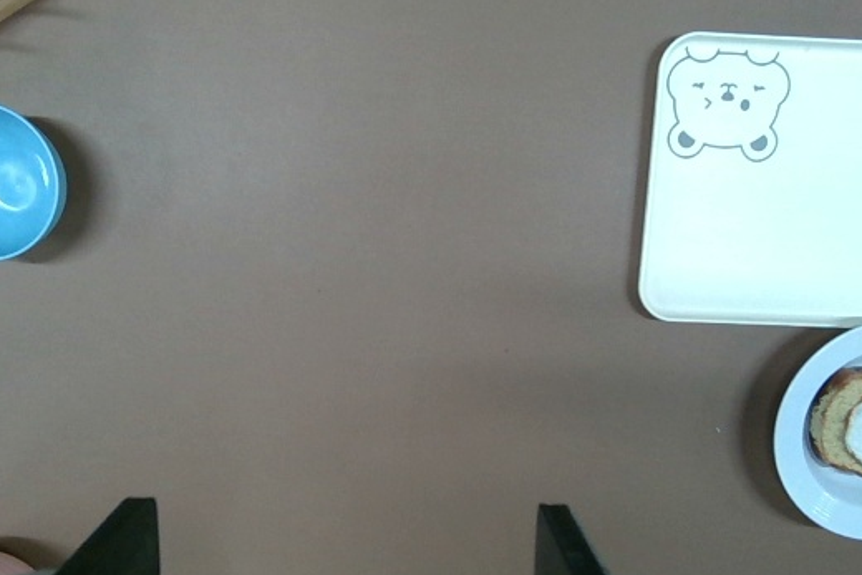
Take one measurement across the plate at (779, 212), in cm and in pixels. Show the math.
Actual size ≈ 26.8 cm
Opposite edges: (776, 323), (787, 36)
Size in the image = √((787 - 776)² + (323 - 36)²) = 287 px
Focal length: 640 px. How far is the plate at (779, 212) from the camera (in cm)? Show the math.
Distance from the camera = focal length × actual size / size in the image = 640 × 26.8 / 287 = 59.8 cm
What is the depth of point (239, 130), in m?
0.595
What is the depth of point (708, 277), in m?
0.616
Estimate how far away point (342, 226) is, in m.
0.608
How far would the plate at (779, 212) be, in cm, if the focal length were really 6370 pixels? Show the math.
Distance from the camera = focal length × actual size / size in the image = 6370 × 26.8 / 287 = 594.8 cm
